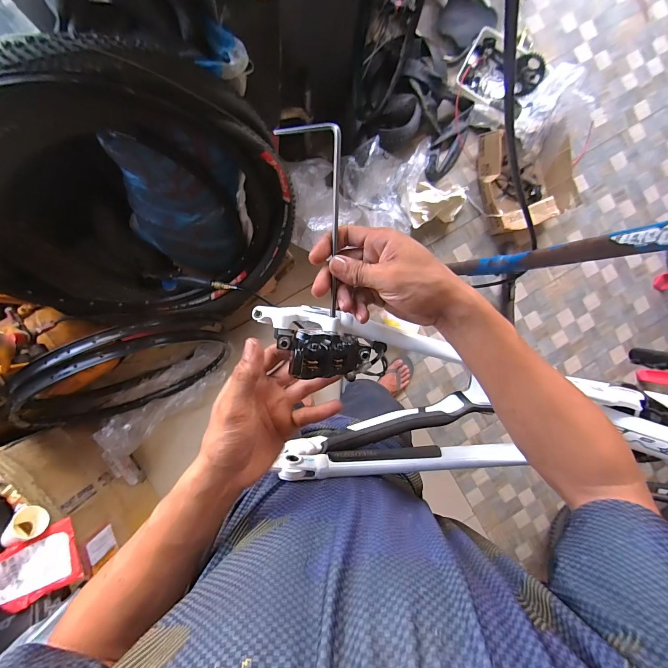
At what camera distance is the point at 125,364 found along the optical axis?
124.9 cm

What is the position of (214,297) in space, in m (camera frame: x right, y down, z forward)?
(-0.361, -0.111, 1.018)

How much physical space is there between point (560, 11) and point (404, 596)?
6.775 feet

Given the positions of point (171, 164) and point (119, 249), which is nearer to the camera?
point (171, 164)

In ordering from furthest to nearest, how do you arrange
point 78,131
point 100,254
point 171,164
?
point 100,254, point 171,164, point 78,131

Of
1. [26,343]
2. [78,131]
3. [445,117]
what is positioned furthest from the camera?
[445,117]

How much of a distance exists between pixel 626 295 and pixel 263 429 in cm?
179.7

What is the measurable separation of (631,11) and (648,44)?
0.15 meters

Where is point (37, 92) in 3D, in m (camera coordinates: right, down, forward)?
(-0.428, -0.349, 0.489)

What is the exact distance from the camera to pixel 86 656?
0.27 meters

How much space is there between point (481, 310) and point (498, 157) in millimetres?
1278

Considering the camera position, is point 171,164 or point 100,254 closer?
point 171,164

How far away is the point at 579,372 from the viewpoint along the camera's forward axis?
58.55 inches

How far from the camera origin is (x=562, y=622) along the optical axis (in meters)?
0.22

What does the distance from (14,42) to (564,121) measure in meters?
1.53

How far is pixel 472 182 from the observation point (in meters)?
1.39

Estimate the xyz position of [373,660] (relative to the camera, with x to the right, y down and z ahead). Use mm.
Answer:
(21, 169, 175)

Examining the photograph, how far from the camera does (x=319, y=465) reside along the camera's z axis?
39.0 cm

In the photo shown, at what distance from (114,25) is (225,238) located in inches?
17.26

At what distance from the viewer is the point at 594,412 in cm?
30.1

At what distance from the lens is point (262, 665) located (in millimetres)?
182

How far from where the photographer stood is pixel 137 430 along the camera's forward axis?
1.23m
